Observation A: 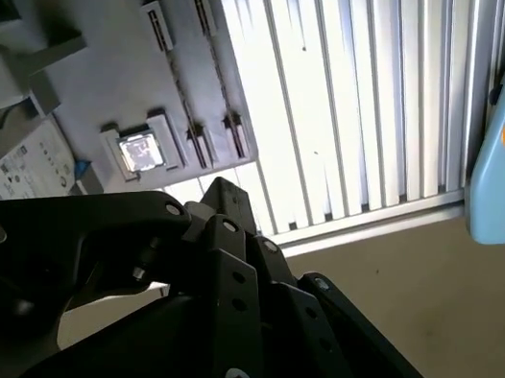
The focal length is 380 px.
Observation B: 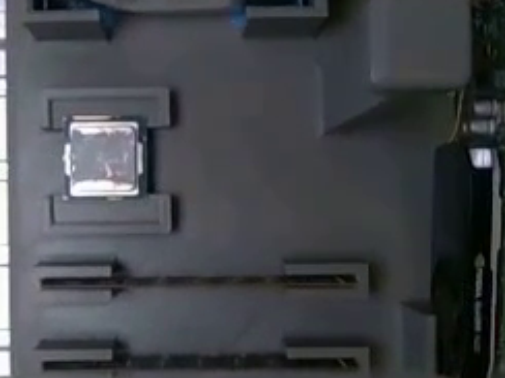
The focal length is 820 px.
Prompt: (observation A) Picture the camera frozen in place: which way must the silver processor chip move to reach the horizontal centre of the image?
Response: right

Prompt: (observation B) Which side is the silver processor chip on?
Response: left

